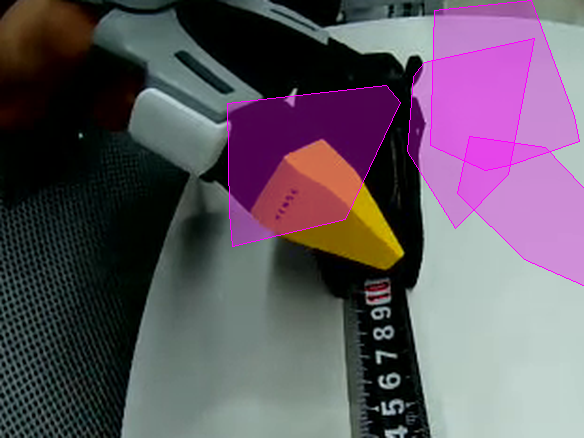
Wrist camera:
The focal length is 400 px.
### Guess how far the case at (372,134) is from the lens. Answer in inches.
6.5

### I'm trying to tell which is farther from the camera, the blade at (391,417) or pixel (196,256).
pixel (196,256)

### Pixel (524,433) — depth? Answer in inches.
4.1

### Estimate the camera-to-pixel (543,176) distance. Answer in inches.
7.3

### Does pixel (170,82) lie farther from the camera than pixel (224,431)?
nope

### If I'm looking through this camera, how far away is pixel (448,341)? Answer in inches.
5.5

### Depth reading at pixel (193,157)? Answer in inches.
4.8

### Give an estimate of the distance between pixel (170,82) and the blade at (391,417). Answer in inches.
4.9

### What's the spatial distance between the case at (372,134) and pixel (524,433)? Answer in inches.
5.2

